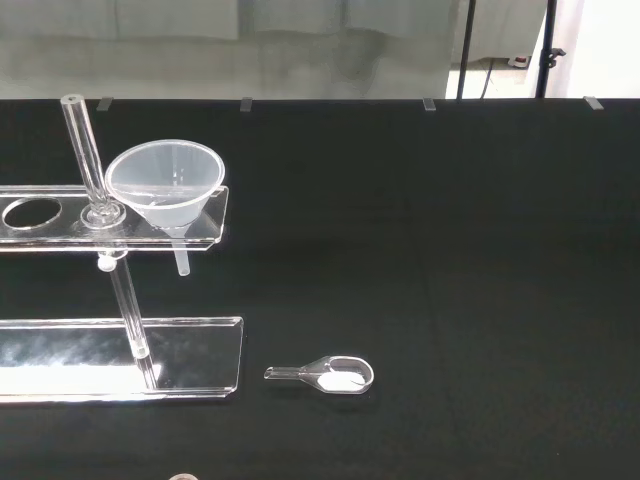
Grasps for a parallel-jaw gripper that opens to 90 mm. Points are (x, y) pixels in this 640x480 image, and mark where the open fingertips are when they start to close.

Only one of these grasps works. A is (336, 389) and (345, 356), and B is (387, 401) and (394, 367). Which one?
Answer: A

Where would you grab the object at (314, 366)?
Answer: [[296, 362], [380, 385]]

